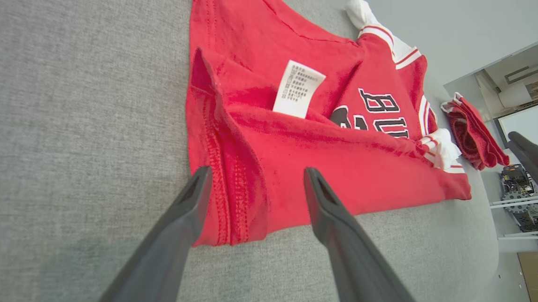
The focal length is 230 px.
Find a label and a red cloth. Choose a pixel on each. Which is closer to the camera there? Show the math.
Label: pixel (301, 80), depth ≈ 14.4 cm
Red cloth: pixel (481, 150), depth ≈ 39.9 cm
Comparison: 14.4 < 39.9
Answer: label
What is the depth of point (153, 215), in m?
0.119
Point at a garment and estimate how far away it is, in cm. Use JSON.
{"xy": [358, 161], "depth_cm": 20.8}
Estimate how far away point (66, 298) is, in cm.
9.4
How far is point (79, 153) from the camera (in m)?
0.109
